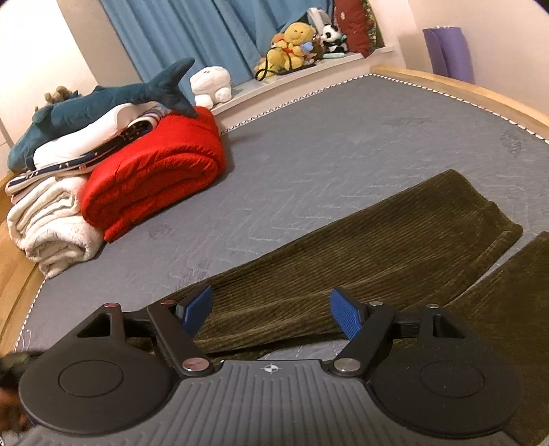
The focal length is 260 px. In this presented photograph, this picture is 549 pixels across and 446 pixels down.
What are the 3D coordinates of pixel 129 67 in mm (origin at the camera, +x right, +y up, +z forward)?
(-1025, 1176, 1374)

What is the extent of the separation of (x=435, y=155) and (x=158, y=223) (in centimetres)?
84.7

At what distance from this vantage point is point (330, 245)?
1.331 ft

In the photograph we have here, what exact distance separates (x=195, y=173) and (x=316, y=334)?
0.653 metres

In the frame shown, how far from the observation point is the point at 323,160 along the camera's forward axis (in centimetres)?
65.3

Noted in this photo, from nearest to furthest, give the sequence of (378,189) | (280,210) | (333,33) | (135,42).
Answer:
(378,189) < (280,210) < (333,33) < (135,42)

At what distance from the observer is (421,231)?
34.9 cm

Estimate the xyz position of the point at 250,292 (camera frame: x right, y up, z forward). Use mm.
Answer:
(-35, -101, 412)

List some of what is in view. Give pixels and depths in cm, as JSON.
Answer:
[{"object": "rolled purple mat", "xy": [450, 51], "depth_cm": 69.4}, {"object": "plush shark", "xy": [102, 106], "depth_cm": 78.1}]

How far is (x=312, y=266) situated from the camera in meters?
0.396

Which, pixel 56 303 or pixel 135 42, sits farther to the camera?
pixel 135 42

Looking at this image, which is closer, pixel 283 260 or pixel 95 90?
pixel 283 260

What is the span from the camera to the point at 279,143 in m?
0.860

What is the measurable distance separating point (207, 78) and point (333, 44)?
729 mm

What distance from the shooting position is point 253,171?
782 millimetres

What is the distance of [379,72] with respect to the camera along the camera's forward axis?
3.407 feet

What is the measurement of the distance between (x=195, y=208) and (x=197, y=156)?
6.43 inches

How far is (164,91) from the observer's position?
77.2cm
